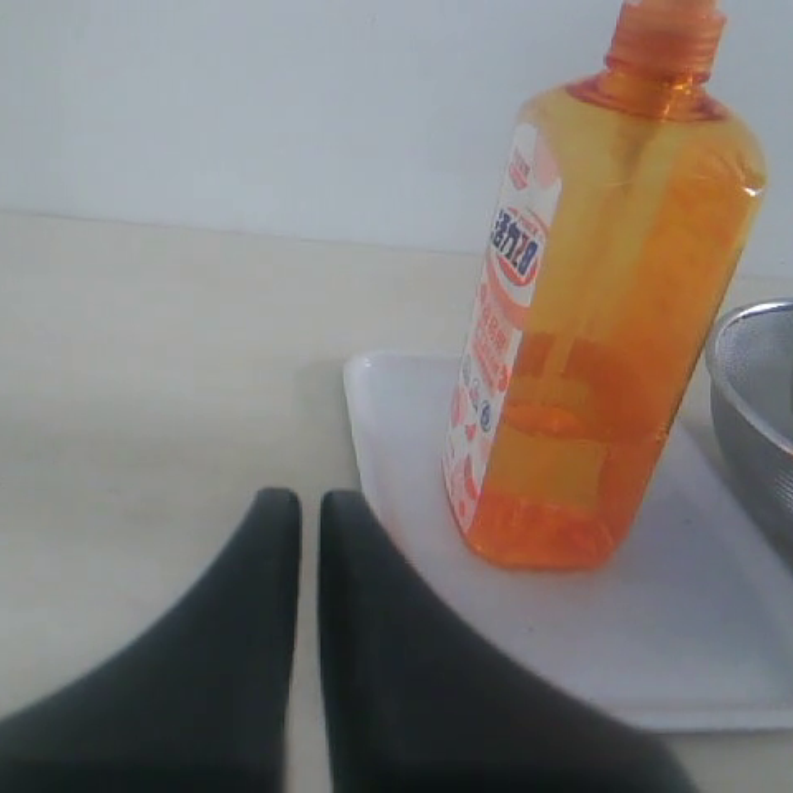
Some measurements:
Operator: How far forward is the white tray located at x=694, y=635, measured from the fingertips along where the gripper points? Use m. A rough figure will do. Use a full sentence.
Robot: The forward distance from the fingertips along the approach axis to the white tray located at x=694, y=635 is 0.18 m.
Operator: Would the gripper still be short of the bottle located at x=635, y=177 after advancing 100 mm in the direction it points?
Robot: yes
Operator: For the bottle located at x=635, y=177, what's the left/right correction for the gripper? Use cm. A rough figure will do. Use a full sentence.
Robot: Lining my fingers up with the bottle located at x=635, y=177 takes a sideways move of 10 cm right.
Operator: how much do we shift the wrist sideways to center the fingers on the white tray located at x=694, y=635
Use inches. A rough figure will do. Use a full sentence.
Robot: The lateral shift required before the jaws line up with the white tray located at x=694, y=635 is 6 in right.
